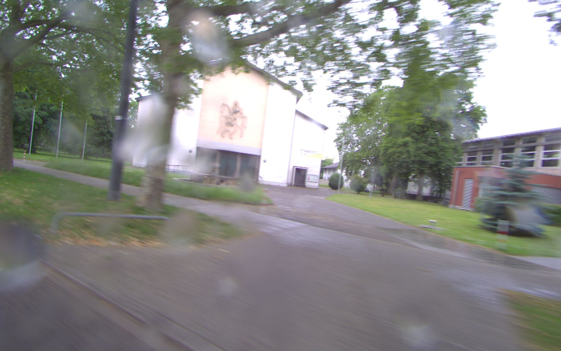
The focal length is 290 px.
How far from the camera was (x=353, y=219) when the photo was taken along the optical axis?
13.1 meters

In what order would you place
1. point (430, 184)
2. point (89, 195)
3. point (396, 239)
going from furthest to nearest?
point (430, 184)
point (89, 195)
point (396, 239)

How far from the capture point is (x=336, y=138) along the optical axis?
59.7 m

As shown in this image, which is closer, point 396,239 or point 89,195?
point 396,239

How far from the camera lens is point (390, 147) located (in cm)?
3198

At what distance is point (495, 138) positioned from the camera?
3270 centimetres

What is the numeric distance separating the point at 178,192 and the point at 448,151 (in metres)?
27.8

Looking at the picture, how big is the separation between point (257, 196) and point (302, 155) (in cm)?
2249

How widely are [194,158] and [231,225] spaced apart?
30.1 metres

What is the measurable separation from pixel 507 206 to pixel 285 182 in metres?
26.5

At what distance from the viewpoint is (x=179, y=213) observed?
748cm

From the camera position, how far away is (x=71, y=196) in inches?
349

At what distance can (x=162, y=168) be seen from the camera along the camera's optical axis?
6850 millimetres

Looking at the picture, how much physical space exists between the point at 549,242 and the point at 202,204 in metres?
13.7

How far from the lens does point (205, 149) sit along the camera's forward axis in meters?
37.0

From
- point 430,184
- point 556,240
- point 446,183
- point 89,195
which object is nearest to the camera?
point 89,195

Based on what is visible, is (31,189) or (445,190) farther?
(445,190)

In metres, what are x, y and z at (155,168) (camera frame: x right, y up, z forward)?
(-2.96, 0.32, 6.77)

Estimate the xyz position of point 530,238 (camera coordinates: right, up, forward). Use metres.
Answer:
(10.40, -2.20, 12.07)

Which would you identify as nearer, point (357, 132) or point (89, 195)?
point (89, 195)

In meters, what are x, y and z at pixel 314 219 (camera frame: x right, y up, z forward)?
(1.30, -1.37, 11.44)

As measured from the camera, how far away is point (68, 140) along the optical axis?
3982 cm

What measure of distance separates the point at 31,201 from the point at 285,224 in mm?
6882
